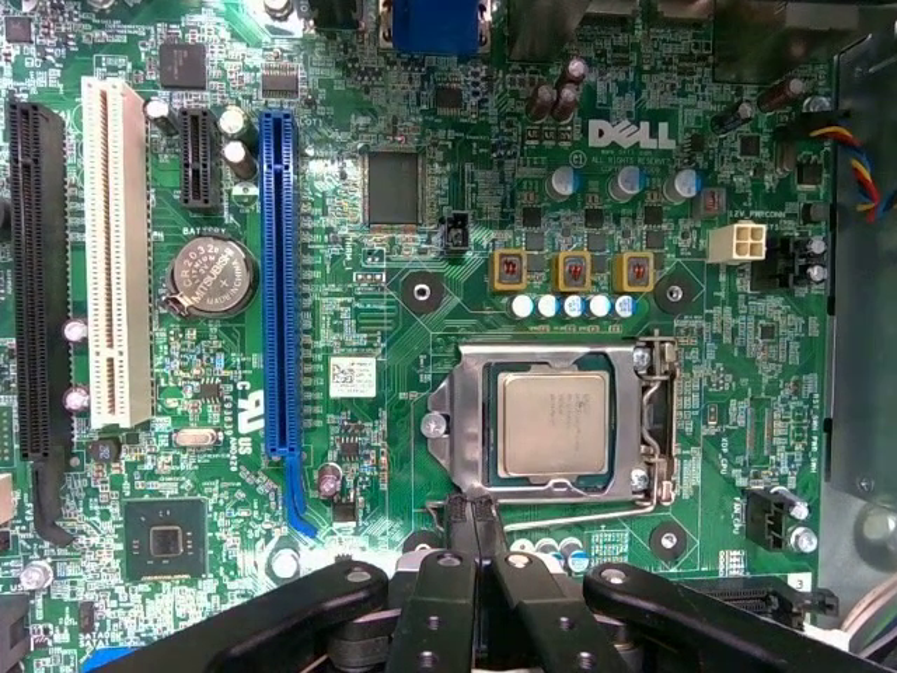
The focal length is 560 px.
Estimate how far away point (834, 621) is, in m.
0.16
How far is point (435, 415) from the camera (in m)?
0.16
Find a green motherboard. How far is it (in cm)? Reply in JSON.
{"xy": [421, 181], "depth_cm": 15.6}
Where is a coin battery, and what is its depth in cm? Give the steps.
Pixel: (212, 274)
Endpoints: (170, 276), (255, 276)
Span in pixels = 255 − 170 = 85 px
Real span ≈ 2.2 cm
Distance from the camera = focal length × real span / span in pixels = 560 × 2.2 / 85 = 14.5 cm
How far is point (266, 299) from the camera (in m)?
0.14
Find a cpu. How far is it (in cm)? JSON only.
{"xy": [552, 425], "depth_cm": 15.8}
